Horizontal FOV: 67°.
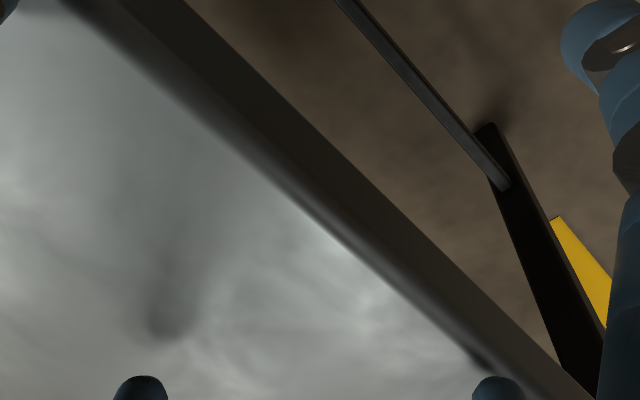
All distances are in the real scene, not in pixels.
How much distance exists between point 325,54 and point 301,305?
898 millimetres

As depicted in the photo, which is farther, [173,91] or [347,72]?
[347,72]

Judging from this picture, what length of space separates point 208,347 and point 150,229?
6.8 cm

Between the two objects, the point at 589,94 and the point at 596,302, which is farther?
the point at 596,302

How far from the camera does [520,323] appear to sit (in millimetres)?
1464

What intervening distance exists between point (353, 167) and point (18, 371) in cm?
19.2

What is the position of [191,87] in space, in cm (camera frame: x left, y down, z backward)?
(3.9, -3.4, -14.7)

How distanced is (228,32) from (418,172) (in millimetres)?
542

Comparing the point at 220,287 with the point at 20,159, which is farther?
the point at 220,287

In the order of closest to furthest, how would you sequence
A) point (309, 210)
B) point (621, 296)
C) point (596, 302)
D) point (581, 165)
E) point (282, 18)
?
point (621, 296) → point (309, 210) → point (282, 18) → point (581, 165) → point (596, 302)

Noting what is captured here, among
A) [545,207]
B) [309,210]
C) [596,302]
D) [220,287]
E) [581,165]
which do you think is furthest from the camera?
[596,302]

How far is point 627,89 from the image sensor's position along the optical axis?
0.095 metres

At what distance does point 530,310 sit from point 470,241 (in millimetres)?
337

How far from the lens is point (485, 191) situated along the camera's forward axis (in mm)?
1196

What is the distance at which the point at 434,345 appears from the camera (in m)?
0.205

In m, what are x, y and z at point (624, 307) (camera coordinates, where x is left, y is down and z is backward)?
(-0.041, 0.015, -0.065)

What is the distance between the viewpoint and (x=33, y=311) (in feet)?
0.687

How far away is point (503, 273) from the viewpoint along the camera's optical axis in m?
1.350

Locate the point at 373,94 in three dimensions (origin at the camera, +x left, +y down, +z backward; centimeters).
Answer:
(-11.8, -23.3, -106.7)

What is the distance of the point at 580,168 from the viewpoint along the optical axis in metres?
1.141

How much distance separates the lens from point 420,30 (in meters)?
0.981

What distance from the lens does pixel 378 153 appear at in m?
1.153
